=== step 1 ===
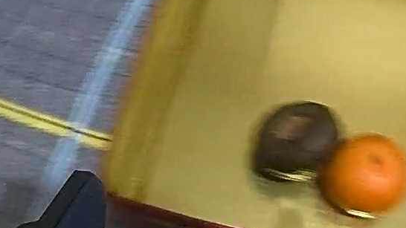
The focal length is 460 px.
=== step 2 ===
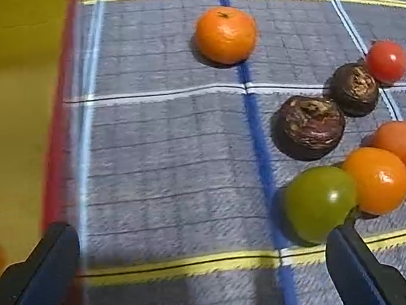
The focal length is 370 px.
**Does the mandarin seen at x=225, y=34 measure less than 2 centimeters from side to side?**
No

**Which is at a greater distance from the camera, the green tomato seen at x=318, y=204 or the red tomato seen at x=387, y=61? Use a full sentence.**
Of the green tomato seen at x=318, y=204 and the red tomato seen at x=387, y=61, the camera is farther from the red tomato.

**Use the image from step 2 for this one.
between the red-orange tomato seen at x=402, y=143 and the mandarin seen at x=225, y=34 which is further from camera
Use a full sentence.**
Checking the red-orange tomato seen at x=402, y=143 against the mandarin seen at x=225, y=34, the farther from the camera turns out to be the mandarin.

